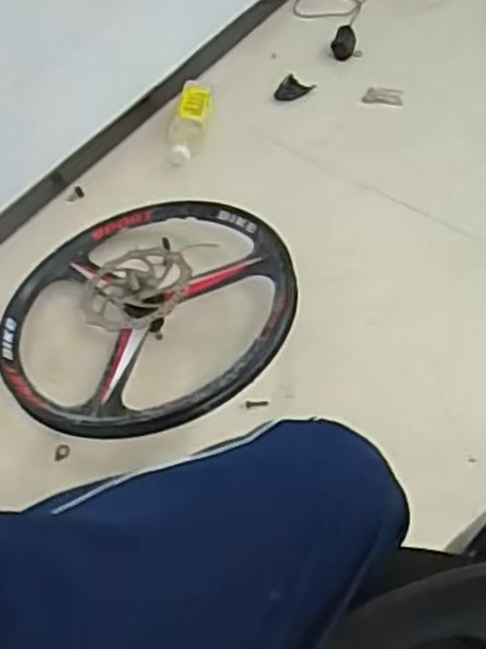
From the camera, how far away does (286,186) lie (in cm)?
135.0

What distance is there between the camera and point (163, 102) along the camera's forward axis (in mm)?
1420

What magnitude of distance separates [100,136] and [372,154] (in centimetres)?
46.6

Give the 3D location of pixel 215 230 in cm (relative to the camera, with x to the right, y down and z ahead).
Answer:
(-4.2, -14.2, 119.2)

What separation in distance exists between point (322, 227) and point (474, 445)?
441mm

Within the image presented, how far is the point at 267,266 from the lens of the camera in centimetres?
107.6

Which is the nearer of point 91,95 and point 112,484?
point 112,484

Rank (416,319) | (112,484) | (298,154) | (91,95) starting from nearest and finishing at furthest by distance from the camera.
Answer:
(112,484)
(416,319)
(91,95)
(298,154)

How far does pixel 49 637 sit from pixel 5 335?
29.79 inches

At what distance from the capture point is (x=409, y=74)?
1.45m

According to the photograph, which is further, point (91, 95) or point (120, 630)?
point (91, 95)

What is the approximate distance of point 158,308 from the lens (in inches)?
40.53

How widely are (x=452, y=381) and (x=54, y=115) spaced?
2.315ft

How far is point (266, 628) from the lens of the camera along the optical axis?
43.5 cm

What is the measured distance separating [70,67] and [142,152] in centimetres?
21.9

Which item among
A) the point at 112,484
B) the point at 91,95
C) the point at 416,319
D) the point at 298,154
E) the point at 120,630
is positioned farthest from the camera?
the point at 298,154

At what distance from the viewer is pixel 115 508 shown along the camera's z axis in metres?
0.45

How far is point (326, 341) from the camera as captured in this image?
112.3 centimetres

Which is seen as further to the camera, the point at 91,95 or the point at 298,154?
the point at 298,154

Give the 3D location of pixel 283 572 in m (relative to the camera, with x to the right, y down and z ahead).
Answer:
(0.022, 0.137, 0.446)

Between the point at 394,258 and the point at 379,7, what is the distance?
2.164 feet

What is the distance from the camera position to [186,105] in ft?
4.38

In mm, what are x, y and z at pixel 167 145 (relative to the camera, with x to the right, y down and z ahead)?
(-129, -307, 1354)
